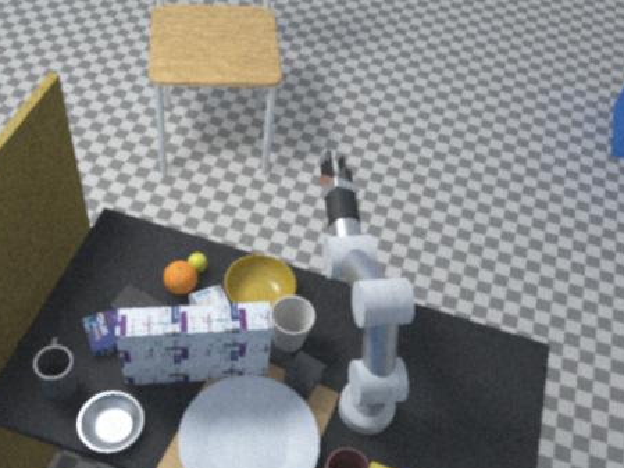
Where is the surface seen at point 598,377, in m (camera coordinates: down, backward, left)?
(0.468, -2.357, -0.933)

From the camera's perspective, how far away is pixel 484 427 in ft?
4.699

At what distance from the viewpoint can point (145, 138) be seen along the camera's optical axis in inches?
109.53

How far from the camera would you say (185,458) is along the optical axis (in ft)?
4.244

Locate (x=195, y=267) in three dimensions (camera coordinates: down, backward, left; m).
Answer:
(0.073, -1.550, 0.256)

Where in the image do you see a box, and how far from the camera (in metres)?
(102, 332), 1.425 metres

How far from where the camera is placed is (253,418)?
1376 mm

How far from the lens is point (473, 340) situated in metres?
1.556

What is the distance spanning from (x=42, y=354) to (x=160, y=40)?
1.422 metres

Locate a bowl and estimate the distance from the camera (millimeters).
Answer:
(110,421), 1336 millimeters

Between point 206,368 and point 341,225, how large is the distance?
0.387 m

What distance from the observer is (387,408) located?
1392mm

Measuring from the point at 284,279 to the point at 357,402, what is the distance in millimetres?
369

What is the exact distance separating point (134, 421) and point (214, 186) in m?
1.435

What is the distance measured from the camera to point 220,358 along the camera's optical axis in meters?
1.356

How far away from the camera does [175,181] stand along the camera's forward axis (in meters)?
2.663
